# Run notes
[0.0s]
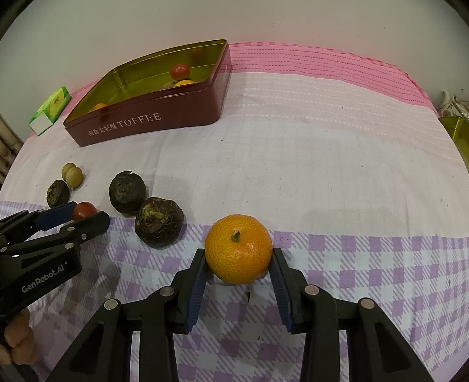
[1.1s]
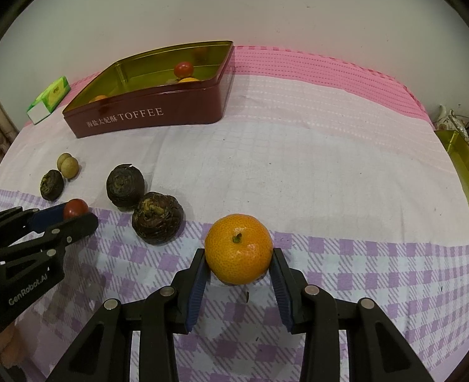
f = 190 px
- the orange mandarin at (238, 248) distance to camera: 10 cm
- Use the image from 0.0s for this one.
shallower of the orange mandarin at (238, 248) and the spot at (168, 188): the orange mandarin at (238, 248)
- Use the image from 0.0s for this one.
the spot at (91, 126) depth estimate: 19 cm
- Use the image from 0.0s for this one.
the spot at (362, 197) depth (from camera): 14 cm
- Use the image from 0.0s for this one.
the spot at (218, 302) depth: 11 cm
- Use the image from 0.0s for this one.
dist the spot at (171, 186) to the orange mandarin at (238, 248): 9 cm
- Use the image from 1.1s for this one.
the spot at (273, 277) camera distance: 10 cm
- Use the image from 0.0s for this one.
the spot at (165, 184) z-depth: 16 cm
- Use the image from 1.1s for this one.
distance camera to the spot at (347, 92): 25 cm
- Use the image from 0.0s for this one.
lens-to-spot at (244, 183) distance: 16 cm
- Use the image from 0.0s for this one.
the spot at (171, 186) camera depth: 16 cm
